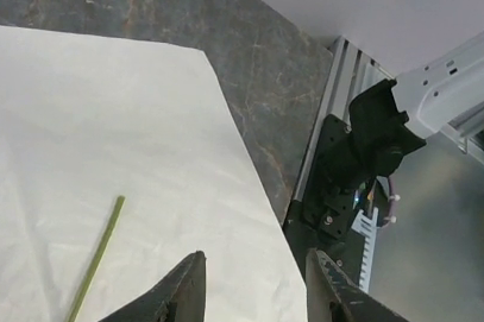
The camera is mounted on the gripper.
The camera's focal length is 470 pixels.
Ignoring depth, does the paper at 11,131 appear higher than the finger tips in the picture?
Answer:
Yes.
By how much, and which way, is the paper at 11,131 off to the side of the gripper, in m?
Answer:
Maybe 0.226 m left.
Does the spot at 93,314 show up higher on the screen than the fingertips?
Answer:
No.
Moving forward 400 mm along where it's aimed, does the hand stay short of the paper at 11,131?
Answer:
No
